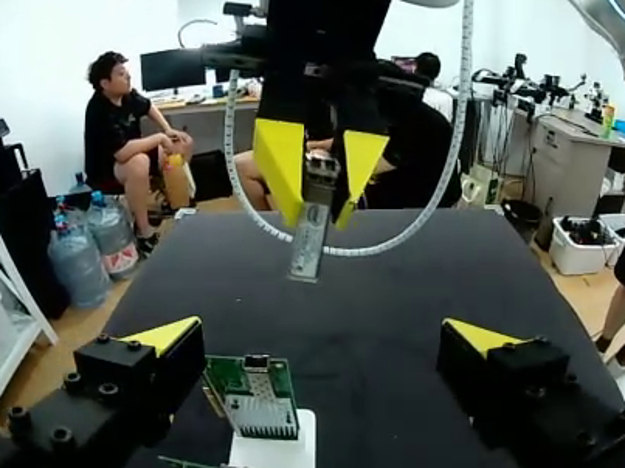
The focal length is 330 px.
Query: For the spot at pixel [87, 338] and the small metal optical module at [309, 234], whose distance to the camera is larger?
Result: The spot at pixel [87, 338].
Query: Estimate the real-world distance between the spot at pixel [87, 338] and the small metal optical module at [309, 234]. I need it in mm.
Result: ~1601 millimetres.
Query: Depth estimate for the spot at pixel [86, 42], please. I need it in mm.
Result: ~1712 millimetres.
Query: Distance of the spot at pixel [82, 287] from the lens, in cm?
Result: ~131.4 centimetres.
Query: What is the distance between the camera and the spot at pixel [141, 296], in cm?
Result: ~44.8 centimetres.
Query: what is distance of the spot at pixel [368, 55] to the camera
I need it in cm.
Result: ~17.2 centimetres.
